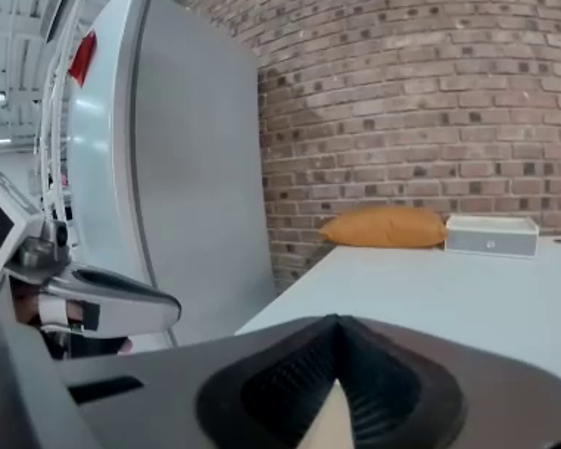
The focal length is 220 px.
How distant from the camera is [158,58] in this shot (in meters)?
0.469

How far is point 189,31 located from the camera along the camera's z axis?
1.710 feet

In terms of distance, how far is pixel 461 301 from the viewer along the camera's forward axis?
1.016ft

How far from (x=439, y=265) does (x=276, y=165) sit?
722mm

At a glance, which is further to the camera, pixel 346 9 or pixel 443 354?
pixel 346 9

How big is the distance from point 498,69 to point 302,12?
812 mm

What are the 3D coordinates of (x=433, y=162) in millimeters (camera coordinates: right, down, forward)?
(497, -204, 601)

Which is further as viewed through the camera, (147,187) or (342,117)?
(342,117)

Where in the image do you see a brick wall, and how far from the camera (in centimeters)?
(488, 49), 39.6 centimeters

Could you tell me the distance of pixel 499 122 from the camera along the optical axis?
17.53 inches

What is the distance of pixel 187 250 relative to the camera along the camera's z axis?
2.029 ft

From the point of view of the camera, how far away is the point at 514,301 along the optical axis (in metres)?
0.252

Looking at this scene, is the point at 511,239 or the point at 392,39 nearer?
the point at 511,239

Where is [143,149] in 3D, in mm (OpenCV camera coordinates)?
(-324, -164, 489)

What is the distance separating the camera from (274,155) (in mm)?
926

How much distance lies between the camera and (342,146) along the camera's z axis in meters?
0.761

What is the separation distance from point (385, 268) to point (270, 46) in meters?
1.007

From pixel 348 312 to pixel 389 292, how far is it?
0.339 feet
